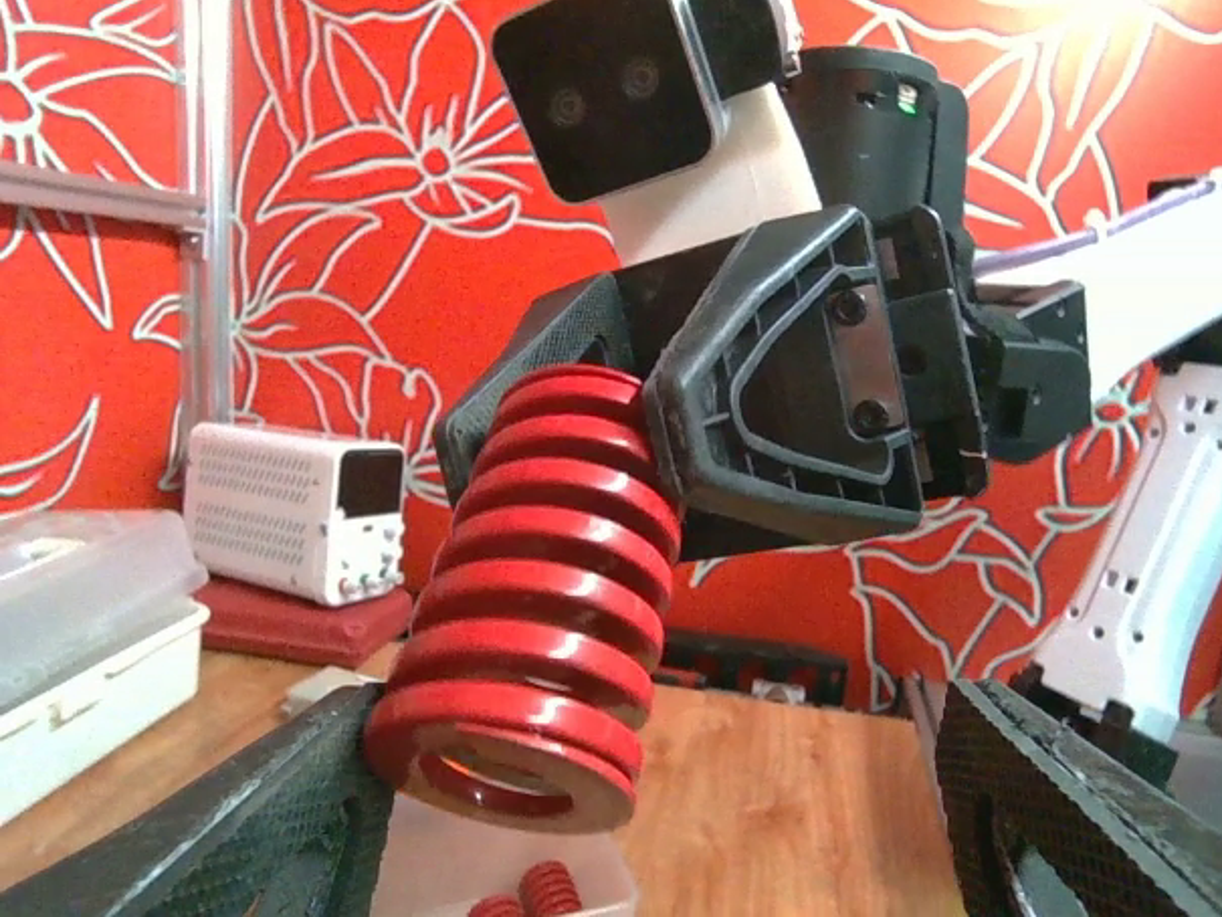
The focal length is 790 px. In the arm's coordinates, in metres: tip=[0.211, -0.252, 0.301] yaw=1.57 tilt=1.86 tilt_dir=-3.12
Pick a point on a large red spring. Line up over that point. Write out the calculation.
Large red spring: at (514, 705)
Where the gripper would land: (665, 718)
Offset right in the image ≈ -0.014 m
Offset up in the image ≈ -0.020 m
Image right, in the arm's axes = (cos(yaw), sin(yaw)) = (cos(1.57), sin(1.57)) = (0.001, 1.000)
Image up, in the arm's axes = (-sin(yaw), cos(yaw)) = (-1.000, 0.001)
Move = offset right × image right + offset up × image up = -0.014 × (0.001, 1.000) + (-0.020) × (-1.000, 0.001) = (0.020, -0.014) m
Goal = tip + move = (0.211, -0.252) + (0.020, -0.014) = (0.231, -0.266) m
Distance to move = √(0.020² + (-0.014)²) = 0.024 m
Lined up to begin with (within 0.02 m)? 0.024 ≥ 0.02, so no
